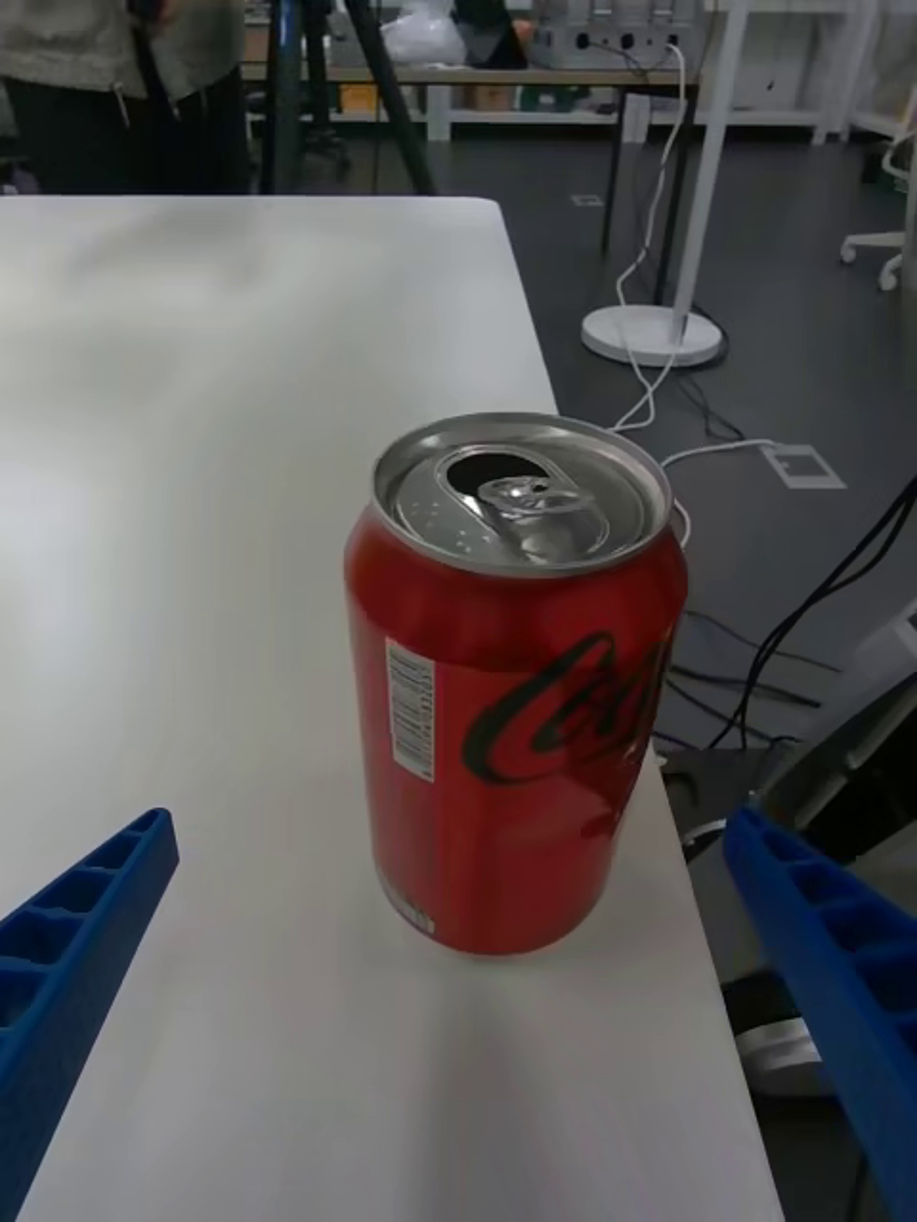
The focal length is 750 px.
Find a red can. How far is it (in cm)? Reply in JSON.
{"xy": [516, 669], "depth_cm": 12.2}
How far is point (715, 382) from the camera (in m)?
2.241
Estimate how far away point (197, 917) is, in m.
0.201
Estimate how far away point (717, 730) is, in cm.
121.4
